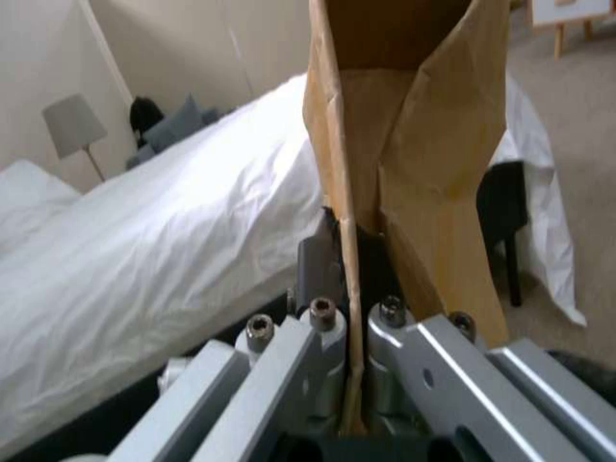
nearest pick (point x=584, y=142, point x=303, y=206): point x=303, y=206
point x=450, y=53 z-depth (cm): 14.8
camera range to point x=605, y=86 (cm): 136.0
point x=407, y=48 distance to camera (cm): 18.2
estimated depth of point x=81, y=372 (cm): 60.6
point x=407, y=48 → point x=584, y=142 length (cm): 139.3
